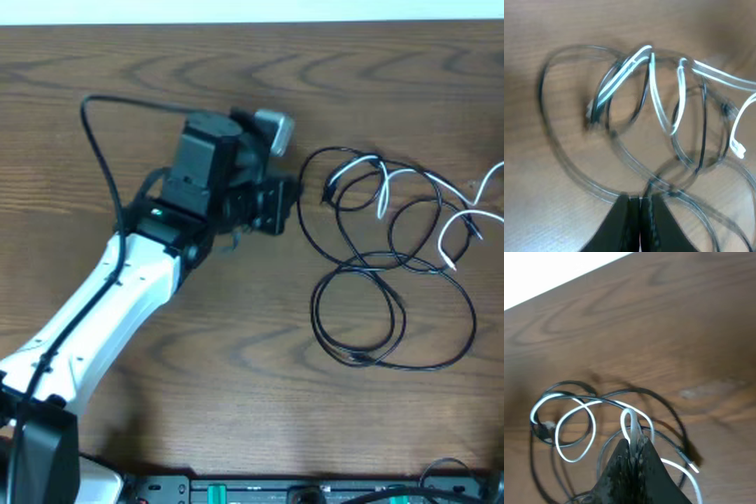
How far left/right must the TCP travel to sit in line with the small white plug seen at 738,148? In meters, please. Right by 0.159 m.
From the fingertips, how far forward (along the gripper axis) is the small white plug seen at 738,148? In meters, please. 0.244 m.
